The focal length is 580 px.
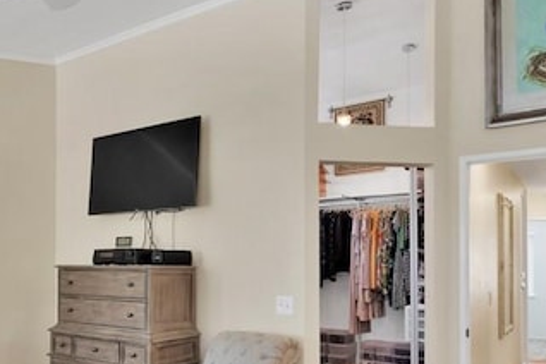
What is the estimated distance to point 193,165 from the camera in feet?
13.5

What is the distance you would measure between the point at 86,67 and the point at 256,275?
2.48m

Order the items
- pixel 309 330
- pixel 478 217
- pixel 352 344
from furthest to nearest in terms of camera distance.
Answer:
pixel 352 344 > pixel 478 217 > pixel 309 330

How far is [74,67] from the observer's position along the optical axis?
507 centimetres

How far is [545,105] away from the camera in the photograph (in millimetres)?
3675

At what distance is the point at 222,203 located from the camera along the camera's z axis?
4085 mm

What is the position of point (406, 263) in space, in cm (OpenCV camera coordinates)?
(140, 89, 640)

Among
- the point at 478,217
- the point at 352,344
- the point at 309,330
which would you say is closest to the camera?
the point at 309,330

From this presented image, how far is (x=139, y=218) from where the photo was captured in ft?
14.8

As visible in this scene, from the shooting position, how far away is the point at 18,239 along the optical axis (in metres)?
4.76

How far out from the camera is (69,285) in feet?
13.5

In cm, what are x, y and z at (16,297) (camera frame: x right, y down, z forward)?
(-222, 100, 469)

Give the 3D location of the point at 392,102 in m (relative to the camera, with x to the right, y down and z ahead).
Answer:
(1.33, -0.89, 7.07)

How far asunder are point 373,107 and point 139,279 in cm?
422

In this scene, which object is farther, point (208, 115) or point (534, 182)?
point (534, 182)

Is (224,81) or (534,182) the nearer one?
(224,81)

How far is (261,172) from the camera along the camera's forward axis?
155 inches

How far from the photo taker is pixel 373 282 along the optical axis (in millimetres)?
6496

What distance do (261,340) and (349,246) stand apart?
11.3ft

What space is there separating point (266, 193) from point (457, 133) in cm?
126

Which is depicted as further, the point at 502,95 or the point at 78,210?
the point at 78,210

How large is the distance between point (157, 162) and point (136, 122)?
1.57 ft

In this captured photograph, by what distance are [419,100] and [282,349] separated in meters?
4.22
